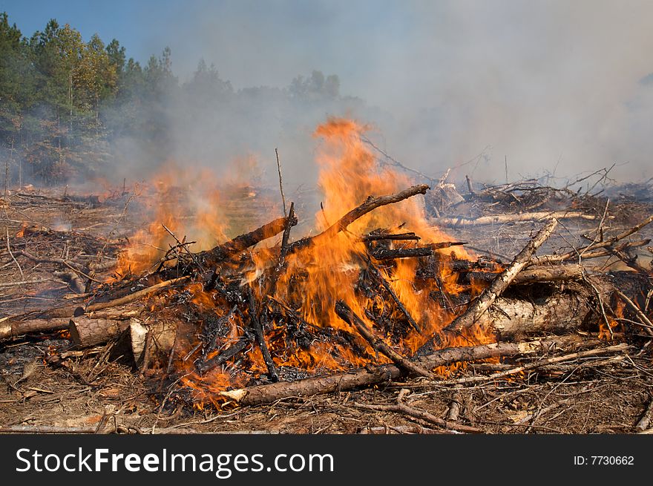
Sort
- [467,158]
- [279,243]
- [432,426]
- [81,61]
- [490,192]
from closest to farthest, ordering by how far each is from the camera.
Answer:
[432,426], [279,243], [490,192], [467,158], [81,61]

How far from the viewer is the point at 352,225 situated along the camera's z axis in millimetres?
7199

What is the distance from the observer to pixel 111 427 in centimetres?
356

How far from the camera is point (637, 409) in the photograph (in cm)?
386

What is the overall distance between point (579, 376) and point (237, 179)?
1876 cm

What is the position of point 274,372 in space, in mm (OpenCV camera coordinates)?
(-511, 1286, 4402)

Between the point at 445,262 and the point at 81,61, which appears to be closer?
the point at 445,262

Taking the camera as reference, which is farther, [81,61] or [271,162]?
[81,61]

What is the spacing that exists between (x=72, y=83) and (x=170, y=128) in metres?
7.20

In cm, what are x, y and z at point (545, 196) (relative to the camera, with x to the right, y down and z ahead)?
(635, -134, 1291)

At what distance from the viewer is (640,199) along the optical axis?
14.2m

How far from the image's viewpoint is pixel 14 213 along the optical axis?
14.3 m

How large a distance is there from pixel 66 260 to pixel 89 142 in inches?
799

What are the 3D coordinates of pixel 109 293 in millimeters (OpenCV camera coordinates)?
(-2895, 673, 5930)

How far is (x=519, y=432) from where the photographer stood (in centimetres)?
359

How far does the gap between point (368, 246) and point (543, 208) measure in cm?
886

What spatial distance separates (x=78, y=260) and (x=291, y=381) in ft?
23.0

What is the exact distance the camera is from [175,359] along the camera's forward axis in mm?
4727

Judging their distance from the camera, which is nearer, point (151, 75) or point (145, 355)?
point (145, 355)

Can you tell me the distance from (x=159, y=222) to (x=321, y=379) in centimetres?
889

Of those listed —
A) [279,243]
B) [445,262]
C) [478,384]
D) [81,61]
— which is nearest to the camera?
[478,384]

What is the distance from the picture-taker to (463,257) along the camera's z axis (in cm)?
654

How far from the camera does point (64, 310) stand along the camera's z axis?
537 cm
